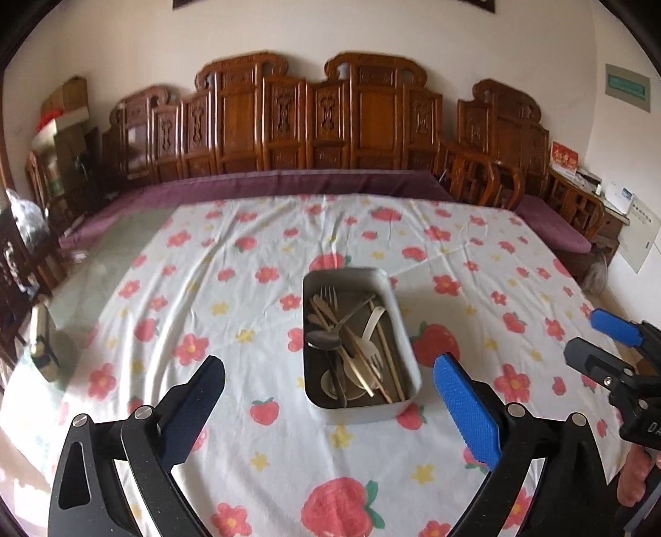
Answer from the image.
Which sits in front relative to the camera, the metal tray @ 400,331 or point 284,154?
metal tray @ 400,331
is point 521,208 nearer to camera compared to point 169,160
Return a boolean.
True
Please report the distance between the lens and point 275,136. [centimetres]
120
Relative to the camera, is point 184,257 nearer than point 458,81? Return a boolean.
True
